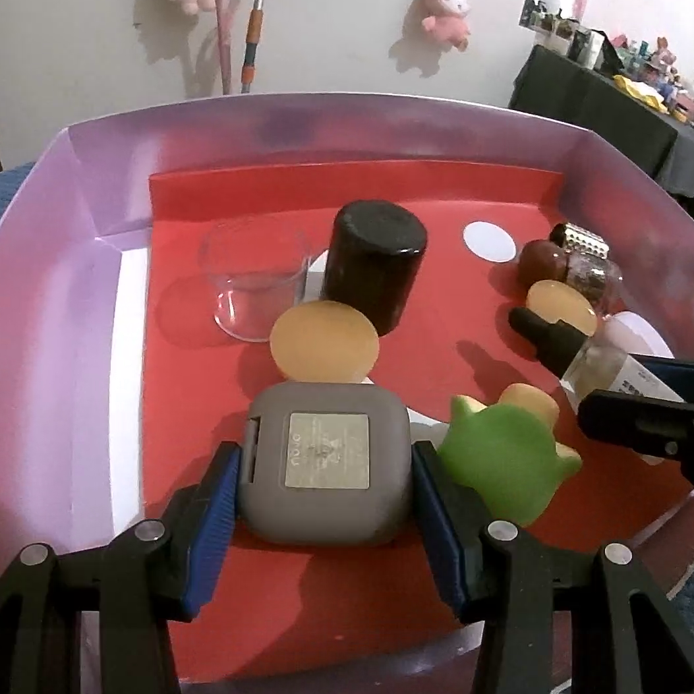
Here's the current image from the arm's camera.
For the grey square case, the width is 5 cm.
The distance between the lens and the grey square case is 10 cm.
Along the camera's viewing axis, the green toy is 10 cm out.
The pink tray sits 10 cm from the camera.
